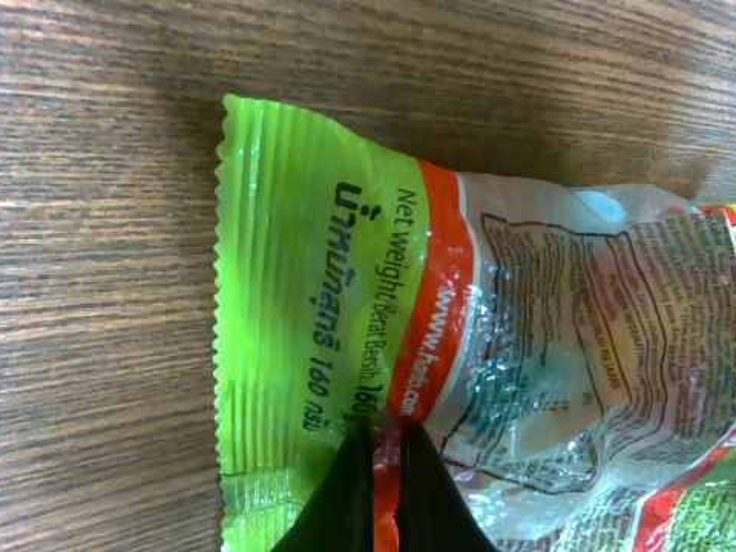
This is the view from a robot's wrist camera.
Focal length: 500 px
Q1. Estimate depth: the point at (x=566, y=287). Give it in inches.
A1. 4 inches

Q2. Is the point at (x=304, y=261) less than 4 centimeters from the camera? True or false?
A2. false

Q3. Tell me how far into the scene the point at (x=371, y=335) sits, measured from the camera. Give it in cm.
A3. 8 centimeters

